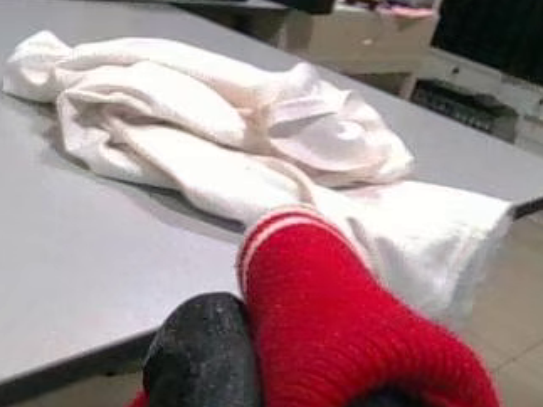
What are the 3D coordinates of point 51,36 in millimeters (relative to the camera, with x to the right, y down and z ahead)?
(-205, -155, 637)

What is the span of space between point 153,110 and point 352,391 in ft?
1.614

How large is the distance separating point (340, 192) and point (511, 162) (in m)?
0.299

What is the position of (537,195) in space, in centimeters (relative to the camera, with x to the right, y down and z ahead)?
(25.4, -0.5, 68.5)

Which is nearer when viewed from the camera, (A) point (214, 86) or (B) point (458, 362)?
(B) point (458, 362)

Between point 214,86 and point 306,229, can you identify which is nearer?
point 306,229

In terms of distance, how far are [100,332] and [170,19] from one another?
81.3 centimetres

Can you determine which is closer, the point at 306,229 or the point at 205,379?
the point at 205,379

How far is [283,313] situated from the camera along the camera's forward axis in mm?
75

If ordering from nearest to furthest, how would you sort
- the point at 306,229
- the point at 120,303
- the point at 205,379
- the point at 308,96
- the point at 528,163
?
the point at 205,379 → the point at 306,229 → the point at 120,303 → the point at 308,96 → the point at 528,163

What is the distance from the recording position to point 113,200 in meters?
0.474

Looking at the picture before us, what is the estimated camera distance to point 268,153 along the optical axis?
0.551 metres

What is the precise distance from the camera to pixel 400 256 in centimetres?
48.0

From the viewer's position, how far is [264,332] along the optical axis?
7.4 cm

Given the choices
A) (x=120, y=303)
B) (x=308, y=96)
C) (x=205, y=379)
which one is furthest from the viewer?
(x=308, y=96)

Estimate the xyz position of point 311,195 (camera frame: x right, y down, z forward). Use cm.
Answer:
(2.9, -0.4, 51.1)

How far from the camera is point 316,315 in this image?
0.070 meters

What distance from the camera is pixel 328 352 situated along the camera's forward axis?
6.3 centimetres

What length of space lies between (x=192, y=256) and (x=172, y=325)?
35.7 cm

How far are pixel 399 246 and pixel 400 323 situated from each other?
420 millimetres

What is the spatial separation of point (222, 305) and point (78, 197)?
40.7 centimetres

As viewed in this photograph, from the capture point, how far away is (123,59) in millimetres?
583

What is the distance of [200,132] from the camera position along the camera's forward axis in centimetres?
54.6
